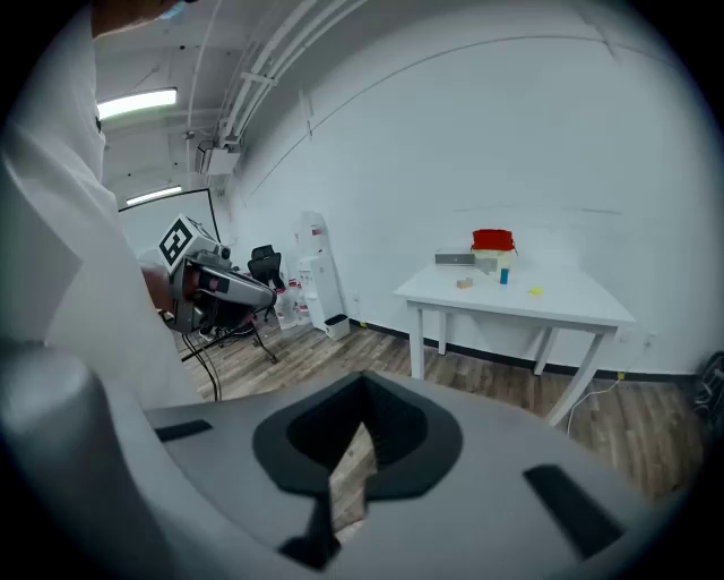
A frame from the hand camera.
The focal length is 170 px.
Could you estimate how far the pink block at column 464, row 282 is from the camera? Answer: Roughly 585mm.
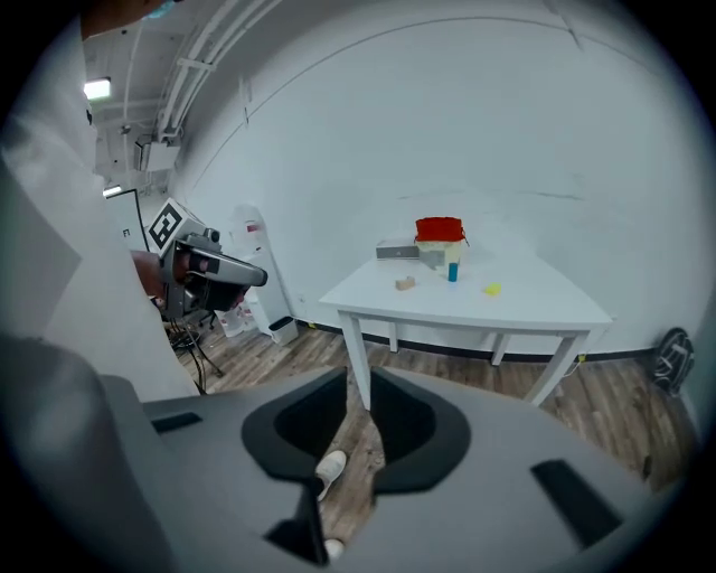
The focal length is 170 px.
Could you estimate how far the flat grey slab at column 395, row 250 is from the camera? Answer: Roughly 807mm.
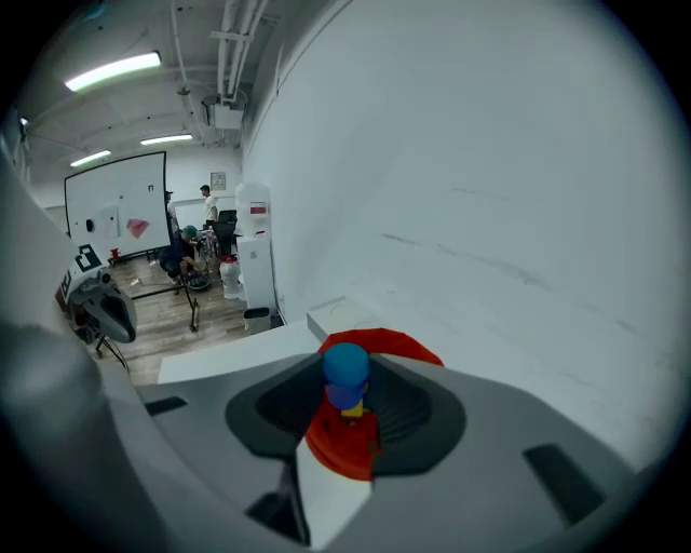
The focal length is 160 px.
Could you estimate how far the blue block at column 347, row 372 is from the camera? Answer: Roughly 100mm.
